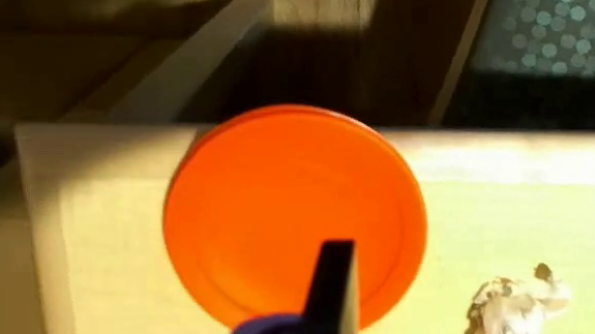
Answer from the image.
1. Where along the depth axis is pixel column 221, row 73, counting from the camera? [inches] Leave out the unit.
29.6
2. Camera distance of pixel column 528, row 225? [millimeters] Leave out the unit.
462
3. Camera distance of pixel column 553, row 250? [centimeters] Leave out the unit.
46.7
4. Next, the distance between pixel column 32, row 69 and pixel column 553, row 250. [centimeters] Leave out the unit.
65.4
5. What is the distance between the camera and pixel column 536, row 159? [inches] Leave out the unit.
17.7
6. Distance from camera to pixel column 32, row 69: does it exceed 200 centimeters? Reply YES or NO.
NO.
